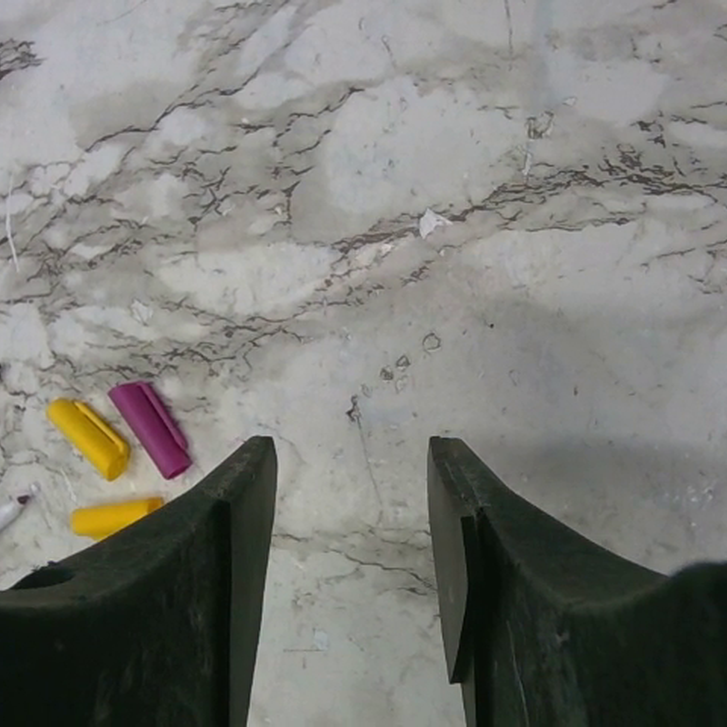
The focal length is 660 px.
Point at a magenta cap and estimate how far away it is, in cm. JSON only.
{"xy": [135, 400], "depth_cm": 25.0}
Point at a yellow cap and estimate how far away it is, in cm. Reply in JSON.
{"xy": [103, 447], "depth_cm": 25.9}
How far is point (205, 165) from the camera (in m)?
0.24
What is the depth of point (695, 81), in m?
0.17
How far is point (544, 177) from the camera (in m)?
0.19
